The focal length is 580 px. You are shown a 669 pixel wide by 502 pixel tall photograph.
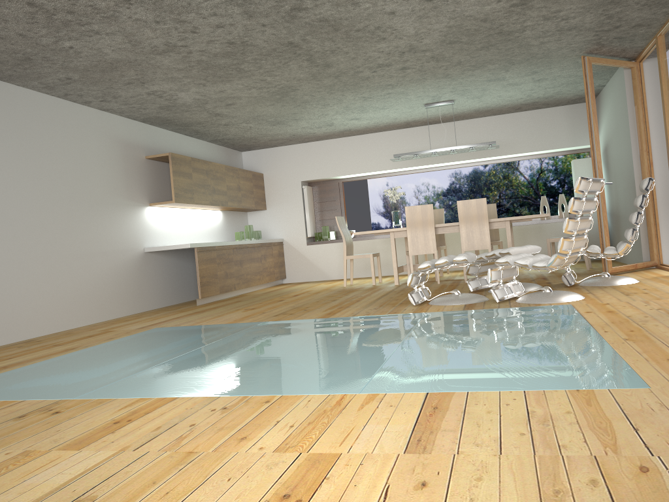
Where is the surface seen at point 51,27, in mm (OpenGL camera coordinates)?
(-2126, 1550, -4348)

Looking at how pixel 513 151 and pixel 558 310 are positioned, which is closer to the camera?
pixel 558 310

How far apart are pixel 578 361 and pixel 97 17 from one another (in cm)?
393

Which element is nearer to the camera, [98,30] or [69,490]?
[69,490]

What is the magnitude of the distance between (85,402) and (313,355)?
1233mm

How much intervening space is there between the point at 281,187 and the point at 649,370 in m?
8.43

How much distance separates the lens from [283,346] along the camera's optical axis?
3.75 metres

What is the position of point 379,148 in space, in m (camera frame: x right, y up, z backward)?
(0.78, 1.46, -9.89)

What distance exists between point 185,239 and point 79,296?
236cm

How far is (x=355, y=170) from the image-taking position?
32.8ft

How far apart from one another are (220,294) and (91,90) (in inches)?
128

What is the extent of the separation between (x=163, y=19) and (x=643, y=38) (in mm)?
4784

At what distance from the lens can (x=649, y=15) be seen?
5311mm

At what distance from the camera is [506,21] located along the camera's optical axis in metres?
5.12

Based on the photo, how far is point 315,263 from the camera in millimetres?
10223

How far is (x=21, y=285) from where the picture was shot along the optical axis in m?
5.46

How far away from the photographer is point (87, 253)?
20.9 ft

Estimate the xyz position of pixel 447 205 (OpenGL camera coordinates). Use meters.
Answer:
(1.96, 0.48, -10.01)

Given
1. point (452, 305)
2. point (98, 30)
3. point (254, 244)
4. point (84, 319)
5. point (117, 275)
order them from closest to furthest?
point (98, 30)
point (452, 305)
point (84, 319)
point (117, 275)
point (254, 244)

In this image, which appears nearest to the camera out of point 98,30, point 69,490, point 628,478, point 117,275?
point 628,478

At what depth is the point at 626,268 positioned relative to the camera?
6.43m

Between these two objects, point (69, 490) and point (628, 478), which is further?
point (69, 490)

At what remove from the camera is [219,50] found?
5.19 meters
